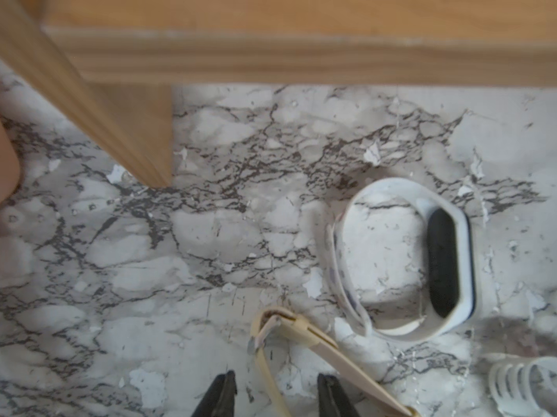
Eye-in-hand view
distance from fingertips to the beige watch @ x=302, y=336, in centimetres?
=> 2.5 cm in a straight line.
